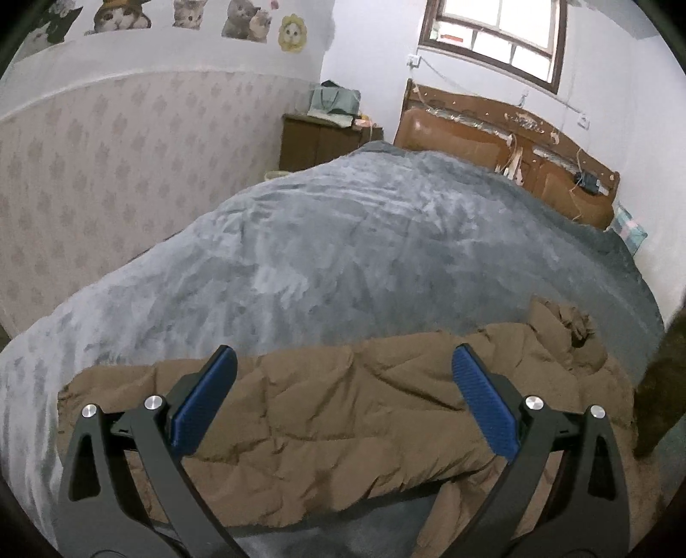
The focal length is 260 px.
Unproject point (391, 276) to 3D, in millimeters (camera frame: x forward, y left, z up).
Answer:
(466, -87, -3)

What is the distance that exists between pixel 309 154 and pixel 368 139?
44.7cm

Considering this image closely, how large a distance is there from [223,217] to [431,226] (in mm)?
528

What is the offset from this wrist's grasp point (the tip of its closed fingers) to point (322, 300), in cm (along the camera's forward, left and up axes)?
(25.6, 2.9, -0.3)

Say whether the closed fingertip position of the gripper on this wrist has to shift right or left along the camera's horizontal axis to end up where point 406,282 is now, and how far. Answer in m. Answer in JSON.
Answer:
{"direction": "right", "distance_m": 0.113}

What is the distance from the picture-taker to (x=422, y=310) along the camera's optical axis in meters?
0.410

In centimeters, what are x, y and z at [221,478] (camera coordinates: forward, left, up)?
(16.0, 10.5, -17.7)

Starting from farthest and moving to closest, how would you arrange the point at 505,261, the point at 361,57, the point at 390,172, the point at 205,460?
the point at 361,57 → the point at 390,172 → the point at 505,261 → the point at 205,460

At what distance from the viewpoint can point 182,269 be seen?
379 millimetres

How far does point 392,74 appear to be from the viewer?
5.262ft

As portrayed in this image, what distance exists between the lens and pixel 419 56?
1.442 m

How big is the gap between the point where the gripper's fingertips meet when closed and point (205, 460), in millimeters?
185

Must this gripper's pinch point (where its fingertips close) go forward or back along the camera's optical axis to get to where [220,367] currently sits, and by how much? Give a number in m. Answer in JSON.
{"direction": "back", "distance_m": 0.042}

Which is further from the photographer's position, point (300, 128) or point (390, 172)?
point (300, 128)

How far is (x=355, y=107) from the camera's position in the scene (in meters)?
1.774

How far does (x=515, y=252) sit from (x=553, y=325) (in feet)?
1.313

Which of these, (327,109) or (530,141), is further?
(327,109)

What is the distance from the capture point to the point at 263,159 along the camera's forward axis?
1687 millimetres

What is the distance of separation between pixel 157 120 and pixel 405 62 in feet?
5.809

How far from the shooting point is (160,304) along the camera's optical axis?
310 millimetres

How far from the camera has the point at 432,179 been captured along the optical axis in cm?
112.5

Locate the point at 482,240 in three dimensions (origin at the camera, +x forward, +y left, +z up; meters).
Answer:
(0.704, -0.419, 0.103)

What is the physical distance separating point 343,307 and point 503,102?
6.626ft

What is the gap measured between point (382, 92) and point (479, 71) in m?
0.808

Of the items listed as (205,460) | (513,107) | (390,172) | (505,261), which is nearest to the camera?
(205,460)

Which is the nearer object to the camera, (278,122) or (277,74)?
(277,74)

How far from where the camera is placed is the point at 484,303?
461 millimetres
